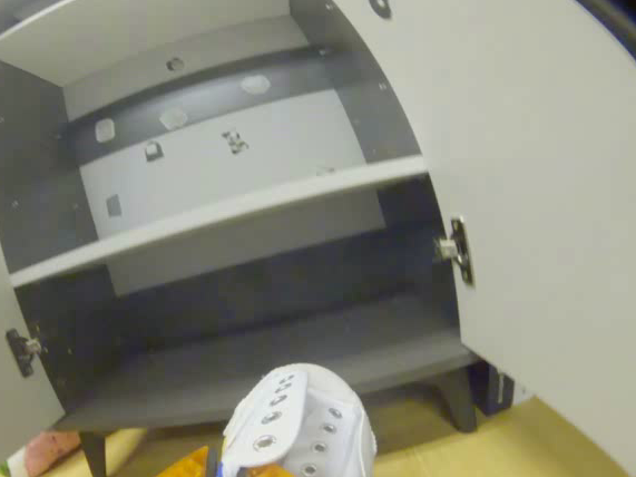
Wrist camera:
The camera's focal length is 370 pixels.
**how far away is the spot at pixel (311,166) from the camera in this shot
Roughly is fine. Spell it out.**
Sixty-one centimetres

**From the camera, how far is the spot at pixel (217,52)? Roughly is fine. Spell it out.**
Fifty-eight centimetres

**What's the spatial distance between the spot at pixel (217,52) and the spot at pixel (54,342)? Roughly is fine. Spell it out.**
Sixty-two centimetres

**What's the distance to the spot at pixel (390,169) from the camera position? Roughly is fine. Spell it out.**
Thirty-two centimetres

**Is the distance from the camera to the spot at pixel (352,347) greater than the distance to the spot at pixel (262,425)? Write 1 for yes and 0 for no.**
1

